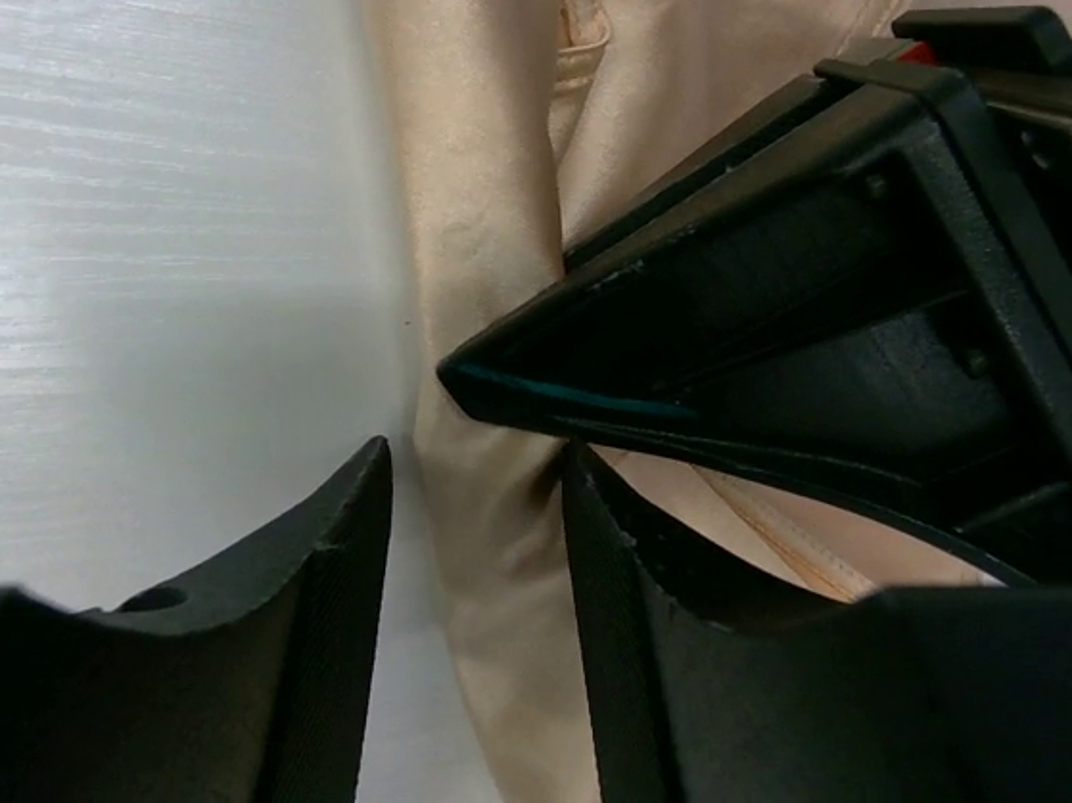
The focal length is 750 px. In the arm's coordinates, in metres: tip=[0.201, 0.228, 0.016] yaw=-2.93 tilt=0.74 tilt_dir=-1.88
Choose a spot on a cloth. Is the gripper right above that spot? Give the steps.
Cloth: pixel (568, 31)
Spot straight below the gripper: (469, 447)
Error right in the picture ≈ 0.024 m
Error up in the picture ≈ 0.081 m
Picture right, in the arm's axes = (cos(yaw), sin(yaw)) = (cos(-2.93), sin(-2.93)) = (-0.978, -0.210)
Picture up, in the arm's axes = (-sin(yaw), cos(yaw)) = (0.210, -0.978)
Move = error right × picture right + error up × picture up = 0.024 × (-0.978, -0.210) + 0.081 × (0.210, -0.978) = (-0.006, -0.084) m
New position = tip + move = (0.201, 0.228) + (-0.006, -0.084) = (0.195, 0.144) m
Length of the move = √((-0.006)² + (-0.084)²) = 0.084 m
Lined up (within 0.02 m)? 0.084 ≥ 0.02, so no
